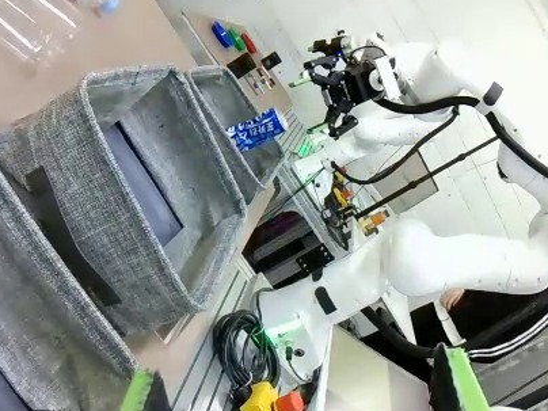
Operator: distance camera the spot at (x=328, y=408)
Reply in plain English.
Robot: That's 94.6 centimetres.
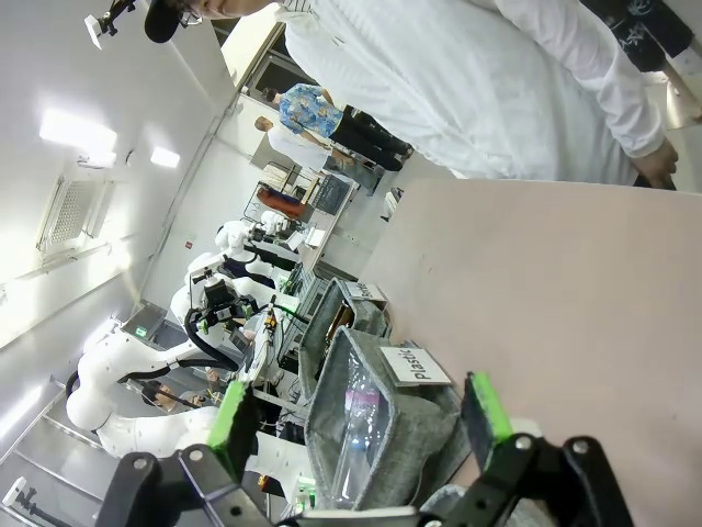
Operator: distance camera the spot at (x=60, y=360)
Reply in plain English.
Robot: That's 315.7 centimetres.
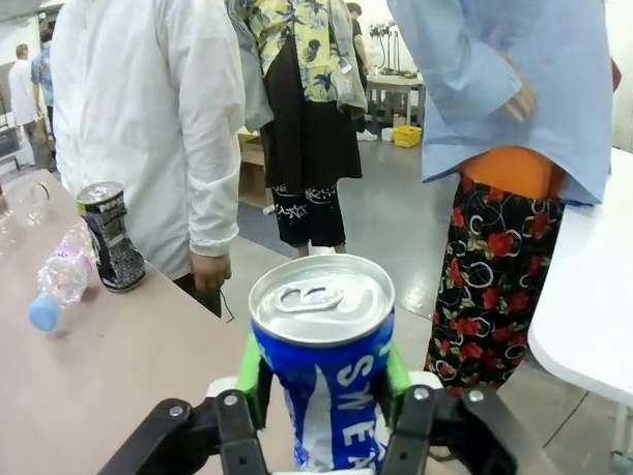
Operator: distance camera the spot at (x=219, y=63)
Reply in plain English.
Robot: That's 58.9 centimetres.
